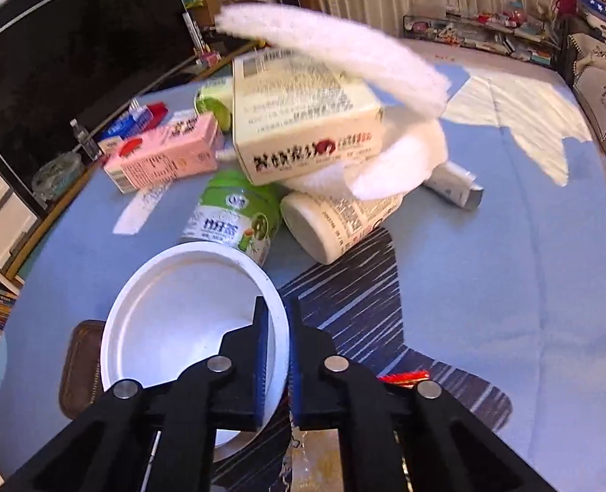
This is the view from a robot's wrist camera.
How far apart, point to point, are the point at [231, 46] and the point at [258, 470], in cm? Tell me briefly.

Roughly 216.4 centimetres in a straight line.

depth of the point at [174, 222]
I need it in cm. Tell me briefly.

Around 23.4 centimetres.

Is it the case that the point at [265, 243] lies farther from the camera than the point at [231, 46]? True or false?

false

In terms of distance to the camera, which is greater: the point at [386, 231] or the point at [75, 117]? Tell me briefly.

That's the point at [75, 117].

